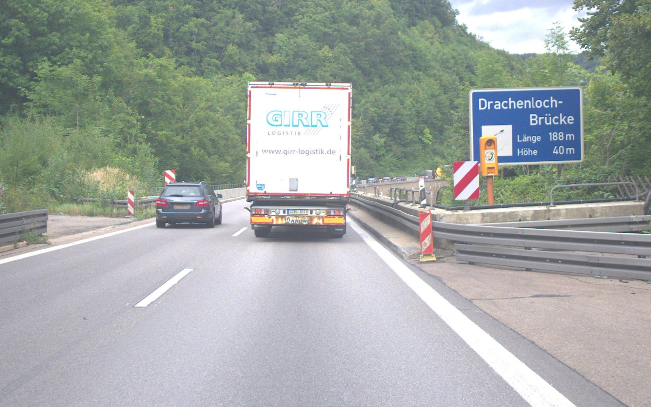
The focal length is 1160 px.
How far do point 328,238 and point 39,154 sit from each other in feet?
126

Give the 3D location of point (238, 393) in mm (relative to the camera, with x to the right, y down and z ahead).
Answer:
(-605, 1368, 8240)

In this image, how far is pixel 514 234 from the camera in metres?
19.7

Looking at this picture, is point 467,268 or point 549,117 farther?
point 549,117

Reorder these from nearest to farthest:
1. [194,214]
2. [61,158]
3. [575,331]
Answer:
[575,331], [194,214], [61,158]

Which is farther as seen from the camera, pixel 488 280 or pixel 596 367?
pixel 488 280

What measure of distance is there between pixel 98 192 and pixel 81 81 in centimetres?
2411

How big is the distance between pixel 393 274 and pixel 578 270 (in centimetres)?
295

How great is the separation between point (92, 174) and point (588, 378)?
48.7 metres

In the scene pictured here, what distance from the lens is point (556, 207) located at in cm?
2284

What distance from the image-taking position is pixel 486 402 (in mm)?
7986

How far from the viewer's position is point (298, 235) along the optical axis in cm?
3085

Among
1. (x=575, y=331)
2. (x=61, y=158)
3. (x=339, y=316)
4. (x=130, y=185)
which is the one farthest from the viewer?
(x=61, y=158)

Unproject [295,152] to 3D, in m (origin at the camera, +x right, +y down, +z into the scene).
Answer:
(-0.66, -1.10, 27.55)

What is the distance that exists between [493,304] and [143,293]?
4.56 m

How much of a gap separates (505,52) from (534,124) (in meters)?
14.3

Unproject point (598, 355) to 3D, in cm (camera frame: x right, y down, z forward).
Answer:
(243, 137, 1025)

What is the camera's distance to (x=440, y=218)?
2252cm

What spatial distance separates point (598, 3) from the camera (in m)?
24.8

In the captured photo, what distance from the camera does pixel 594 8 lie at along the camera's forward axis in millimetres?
25132

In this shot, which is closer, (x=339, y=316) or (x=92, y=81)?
(x=339, y=316)

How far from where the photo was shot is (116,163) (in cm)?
6180

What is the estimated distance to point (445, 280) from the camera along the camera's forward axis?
58.6 feet
